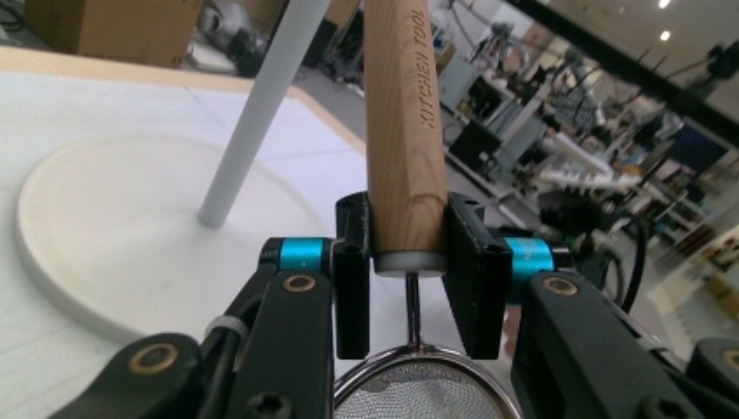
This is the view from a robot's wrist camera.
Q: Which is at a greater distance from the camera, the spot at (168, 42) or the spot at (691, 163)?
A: The spot at (691, 163).
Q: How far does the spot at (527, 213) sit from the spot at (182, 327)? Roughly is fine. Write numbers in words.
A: Three hundred twenty-three centimetres.
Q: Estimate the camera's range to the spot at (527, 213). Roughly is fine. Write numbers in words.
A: Three hundred twelve centimetres.
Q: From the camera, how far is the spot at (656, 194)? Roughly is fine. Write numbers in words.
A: Four hundred sixty-four centimetres.
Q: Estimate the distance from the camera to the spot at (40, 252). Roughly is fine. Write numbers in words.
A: Nineteen centimetres.
